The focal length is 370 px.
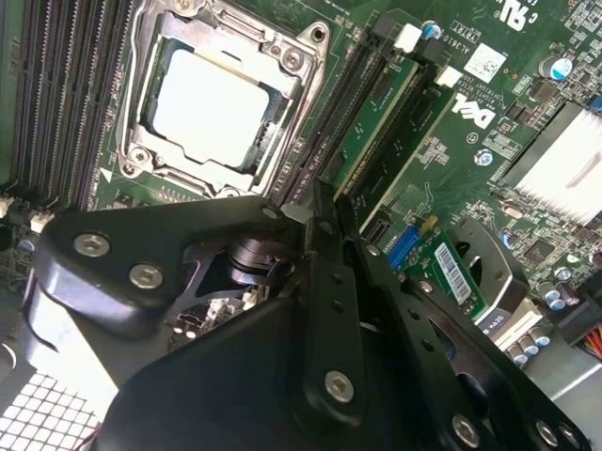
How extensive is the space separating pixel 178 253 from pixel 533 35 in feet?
0.519

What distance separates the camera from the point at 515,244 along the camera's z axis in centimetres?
19.6

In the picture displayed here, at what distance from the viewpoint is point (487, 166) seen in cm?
17.5

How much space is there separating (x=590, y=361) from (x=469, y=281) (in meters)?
0.130

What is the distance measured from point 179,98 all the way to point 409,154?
0.098 metres

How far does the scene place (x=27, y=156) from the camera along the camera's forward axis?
0.181 meters

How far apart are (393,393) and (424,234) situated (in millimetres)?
117

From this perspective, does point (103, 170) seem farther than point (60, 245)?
Yes

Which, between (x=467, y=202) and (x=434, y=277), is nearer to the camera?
(x=434, y=277)

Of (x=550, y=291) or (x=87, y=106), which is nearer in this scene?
(x=87, y=106)

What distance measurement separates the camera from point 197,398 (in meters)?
0.060

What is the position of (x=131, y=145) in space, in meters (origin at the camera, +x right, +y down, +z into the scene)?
(-0.078, -0.036, 0.172)

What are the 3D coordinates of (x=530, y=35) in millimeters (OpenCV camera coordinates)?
(92, -75, 146)

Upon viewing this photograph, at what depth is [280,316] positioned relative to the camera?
0.280 ft

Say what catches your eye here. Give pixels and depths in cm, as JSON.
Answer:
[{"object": "socket", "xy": [212, 104], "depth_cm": 15.8}]

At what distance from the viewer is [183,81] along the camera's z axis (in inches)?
6.06

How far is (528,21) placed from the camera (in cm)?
14.4

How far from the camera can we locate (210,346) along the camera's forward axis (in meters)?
0.071
